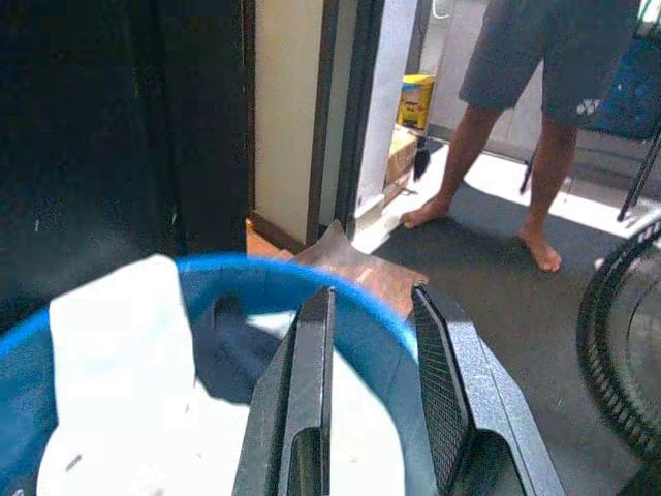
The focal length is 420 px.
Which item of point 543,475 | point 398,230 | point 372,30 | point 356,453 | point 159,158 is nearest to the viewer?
point 543,475

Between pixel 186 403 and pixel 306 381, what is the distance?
297 mm

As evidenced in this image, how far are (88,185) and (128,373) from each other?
0.149 m

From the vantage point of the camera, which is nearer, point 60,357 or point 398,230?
point 60,357

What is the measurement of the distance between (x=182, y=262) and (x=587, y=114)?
116.9 centimetres

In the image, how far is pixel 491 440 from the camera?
0.216 ft

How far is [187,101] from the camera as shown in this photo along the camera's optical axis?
373 mm

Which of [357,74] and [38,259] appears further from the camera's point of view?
[357,74]

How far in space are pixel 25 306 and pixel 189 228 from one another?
0.523ft

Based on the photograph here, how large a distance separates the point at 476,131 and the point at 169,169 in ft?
3.688

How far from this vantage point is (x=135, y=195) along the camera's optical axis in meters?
0.359

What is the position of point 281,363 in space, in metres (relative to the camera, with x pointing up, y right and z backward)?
(-0.023, -0.009, -0.079)

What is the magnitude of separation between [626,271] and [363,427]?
35.1cm

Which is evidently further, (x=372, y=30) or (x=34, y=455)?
(x=372, y=30)

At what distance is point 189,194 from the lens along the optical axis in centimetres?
41.5

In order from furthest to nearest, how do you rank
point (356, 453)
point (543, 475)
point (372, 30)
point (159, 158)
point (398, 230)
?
1. point (398, 230)
2. point (372, 30)
3. point (159, 158)
4. point (356, 453)
5. point (543, 475)

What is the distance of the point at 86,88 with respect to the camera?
0.954 feet

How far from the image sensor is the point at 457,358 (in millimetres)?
77

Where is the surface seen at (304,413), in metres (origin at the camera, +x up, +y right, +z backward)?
(-0.027, -0.004, -0.067)

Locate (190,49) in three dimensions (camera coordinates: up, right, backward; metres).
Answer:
(0.165, -0.119, -0.355)

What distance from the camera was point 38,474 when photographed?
0.970ft

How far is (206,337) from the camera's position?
0.348 metres

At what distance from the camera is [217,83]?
394mm
